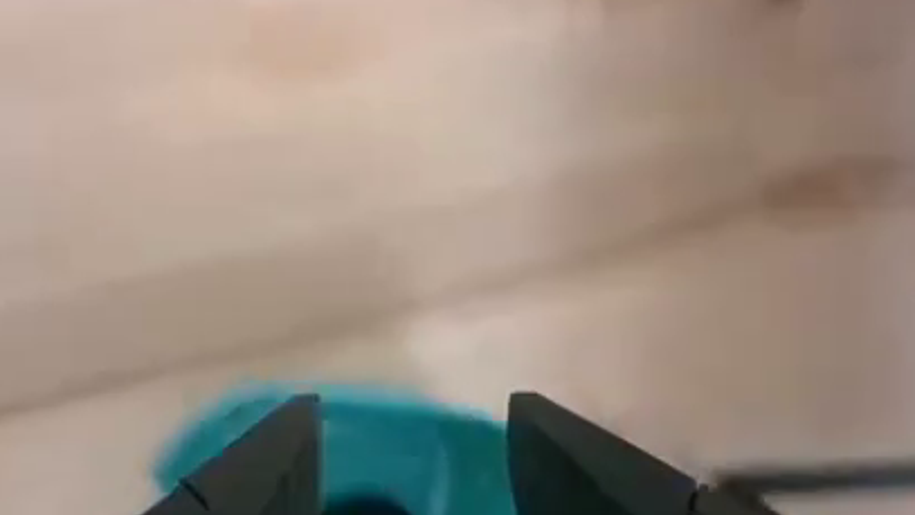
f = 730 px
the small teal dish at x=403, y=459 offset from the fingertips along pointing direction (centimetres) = 10.8
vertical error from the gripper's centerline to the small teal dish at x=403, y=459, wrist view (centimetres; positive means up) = -7.7
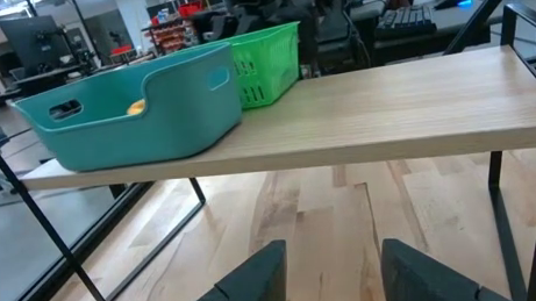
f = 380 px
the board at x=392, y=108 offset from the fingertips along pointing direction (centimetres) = 15.5
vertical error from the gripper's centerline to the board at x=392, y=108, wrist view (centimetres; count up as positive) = 1.9
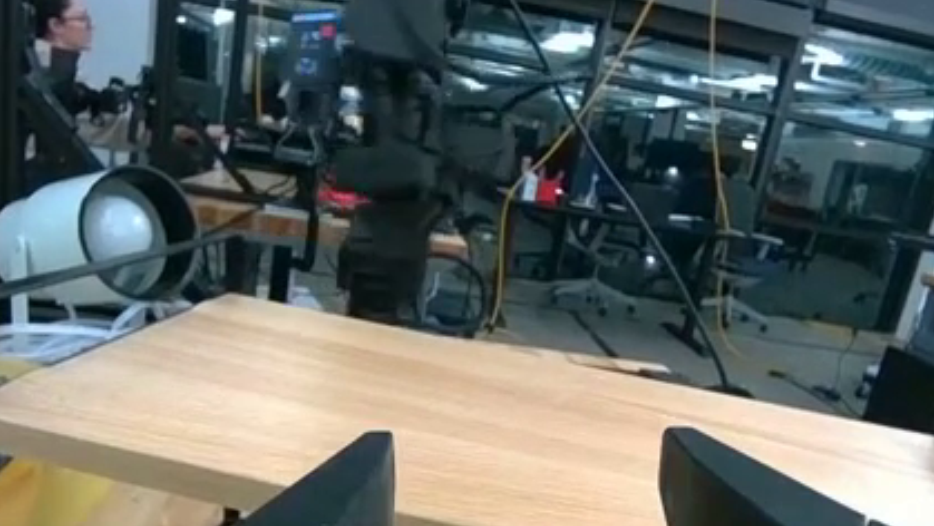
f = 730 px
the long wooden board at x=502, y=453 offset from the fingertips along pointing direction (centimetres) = 14.5
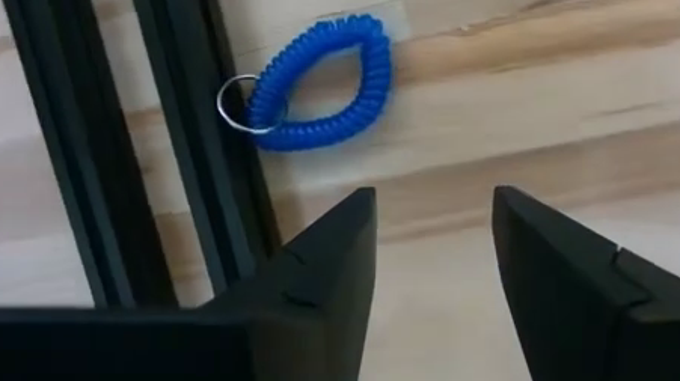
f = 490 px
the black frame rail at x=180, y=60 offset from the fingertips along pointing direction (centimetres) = 6.5
